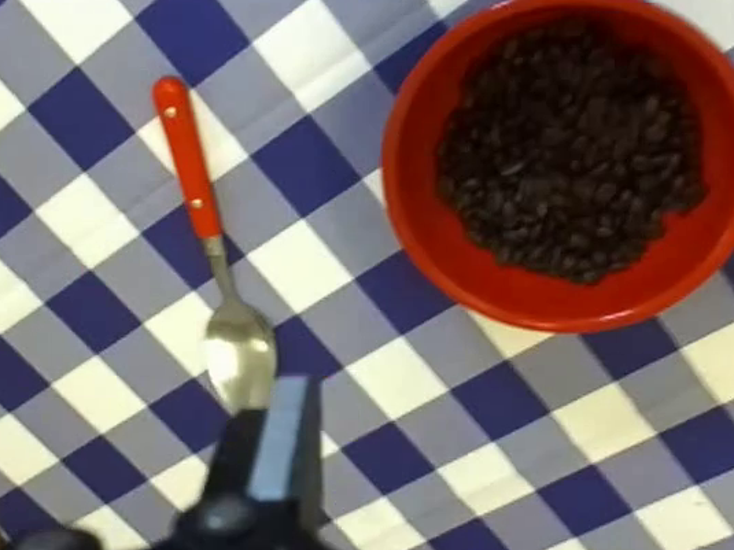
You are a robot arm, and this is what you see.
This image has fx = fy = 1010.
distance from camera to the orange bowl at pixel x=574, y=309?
Roughly 471 millimetres.
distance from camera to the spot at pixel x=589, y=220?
Roughly 477 millimetres.
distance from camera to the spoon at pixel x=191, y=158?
Roughly 510 millimetres.
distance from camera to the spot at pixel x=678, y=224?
Roughly 465 millimetres.
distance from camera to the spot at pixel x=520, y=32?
Roughly 446 millimetres.
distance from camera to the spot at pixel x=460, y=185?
Roughly 477 millimetres.
